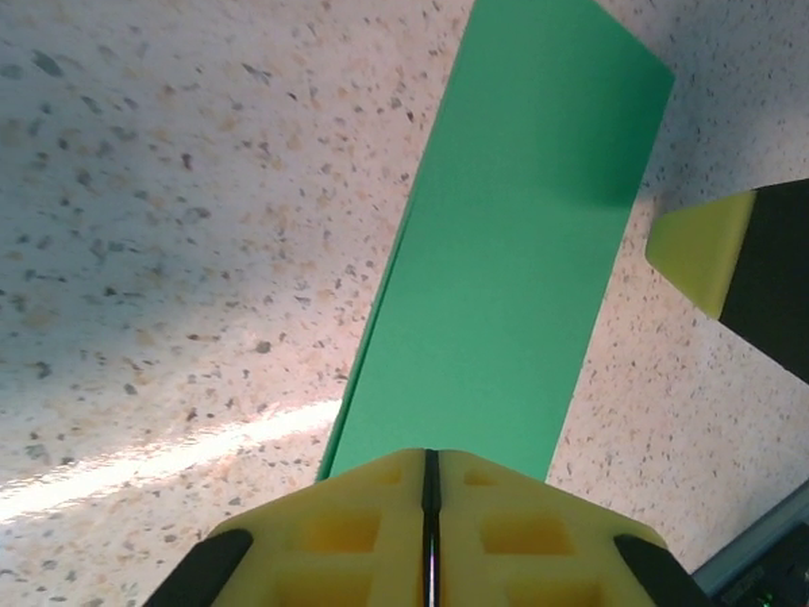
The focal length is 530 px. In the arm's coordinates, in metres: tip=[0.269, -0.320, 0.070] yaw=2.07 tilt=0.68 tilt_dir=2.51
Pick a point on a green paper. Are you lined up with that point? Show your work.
Green paper: at (472, 357)
Where the gripper would land if lowered straight down: (302, 372)
Offset right in the image ≈ 0.058 m
Offset up in the image ≈ -0.007 m, after correcting for the viewing angle (in raw pixels, the point is above the landing spot)
Image right, in the arm's axes = (cos(yaw), sin(yaw)) = (cos(2.07), sin(2.07)) = (-0.479, 0.878)
Image up, in the arm's axes = (-sin(yaw), cos(yaw)) = (-0.878, -0.479)
Move = offset right × image right + offset up × image up = 0.058 × (-0.479, 0.878) + (-0.007) × (-0.878, -0.479) = (-0.022, 0.054) m
Goal = tip + move = (0.269, -0.320) + (-0.022, 0.054) = (0.247, -0.266) m
Length of the move = √((-0.022)² + 0.054²) = 0.058 m
Lined up (within 0.02 m)? 0.058 ≥ 0.02, so no
